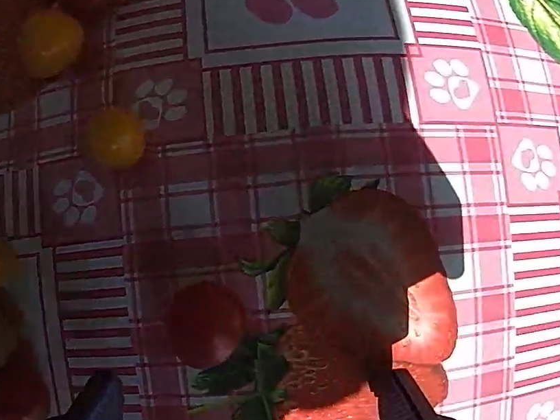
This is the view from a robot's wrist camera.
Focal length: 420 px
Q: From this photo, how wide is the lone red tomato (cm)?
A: 2.3
